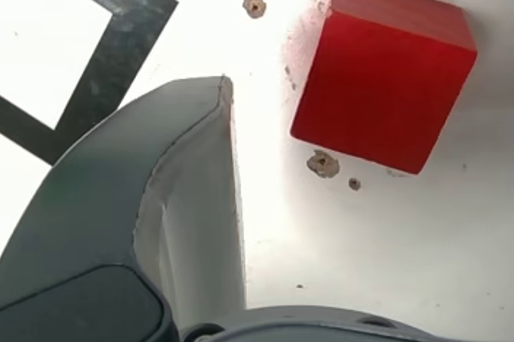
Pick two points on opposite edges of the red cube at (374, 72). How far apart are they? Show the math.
Physical span: about 3.9 cm
Edges: (315, 54), (456, 97)
Span in the image = sqrt((456 - 315)^2 + (97 - 54)^2) = 147 px
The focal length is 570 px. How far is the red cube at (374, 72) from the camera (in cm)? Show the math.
Distance from the camera = focal length * physical span / span in the image = 570 * 3.9 / 147 = 15.1 cm
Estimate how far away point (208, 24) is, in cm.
20.0
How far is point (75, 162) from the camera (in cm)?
9.6
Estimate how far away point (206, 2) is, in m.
0.196
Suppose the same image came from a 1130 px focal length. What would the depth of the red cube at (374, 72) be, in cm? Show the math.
Distance from the camera = focal length * physical span / span in the image = 1130 * 3.9 / 147 = 30.0 cm
